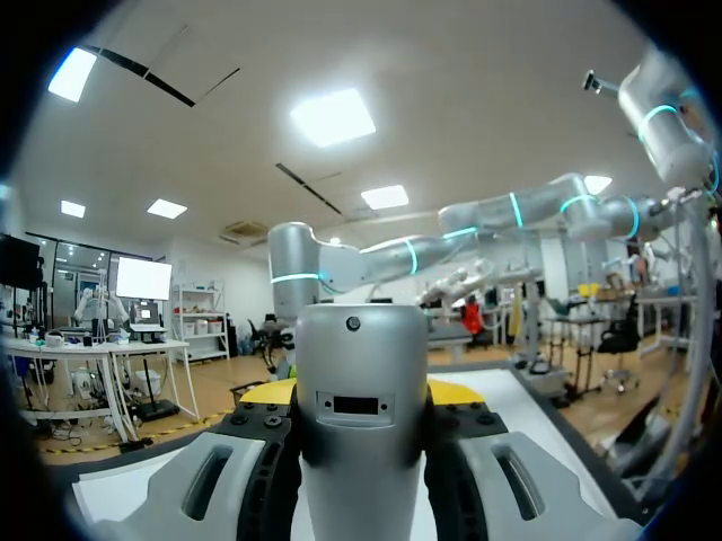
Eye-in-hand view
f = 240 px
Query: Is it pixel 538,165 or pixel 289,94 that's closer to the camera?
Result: pixel 289,94
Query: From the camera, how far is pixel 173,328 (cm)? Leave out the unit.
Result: 348
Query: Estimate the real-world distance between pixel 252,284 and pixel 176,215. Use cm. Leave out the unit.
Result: 287
